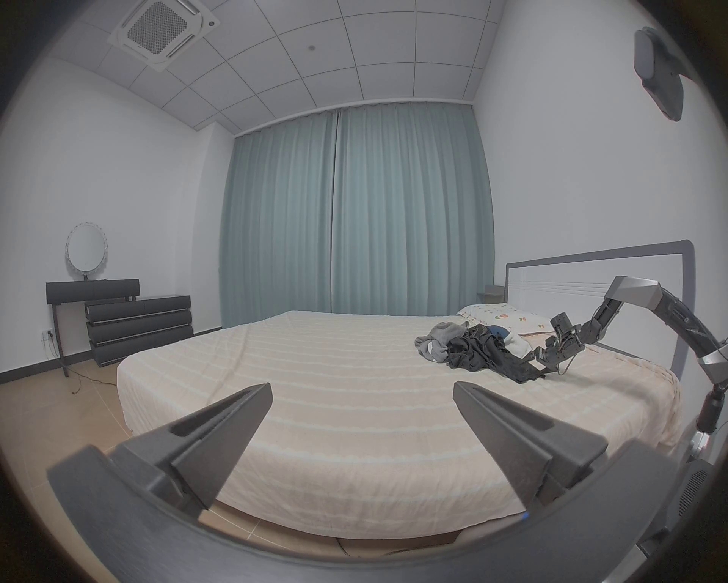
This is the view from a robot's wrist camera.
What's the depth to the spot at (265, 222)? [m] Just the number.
2.13
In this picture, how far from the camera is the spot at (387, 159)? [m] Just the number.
1.87
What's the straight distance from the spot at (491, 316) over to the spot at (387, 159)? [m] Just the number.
1.84
